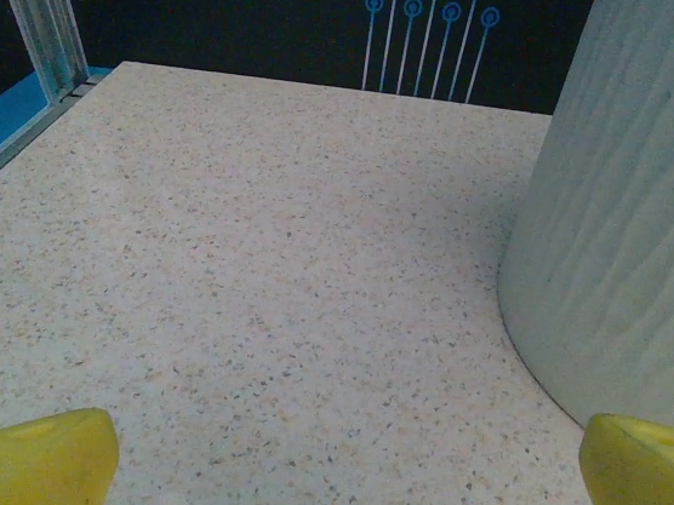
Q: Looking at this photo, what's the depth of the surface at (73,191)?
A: About 0.336 m
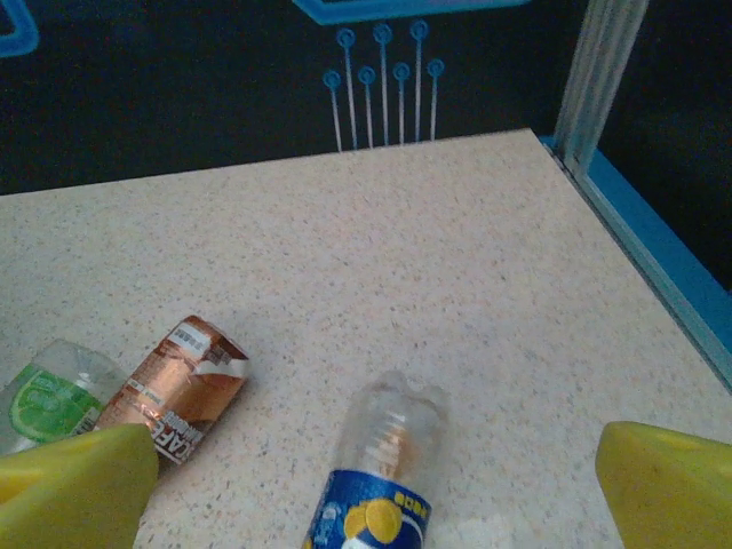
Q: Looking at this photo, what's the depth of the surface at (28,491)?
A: About 0.063 m
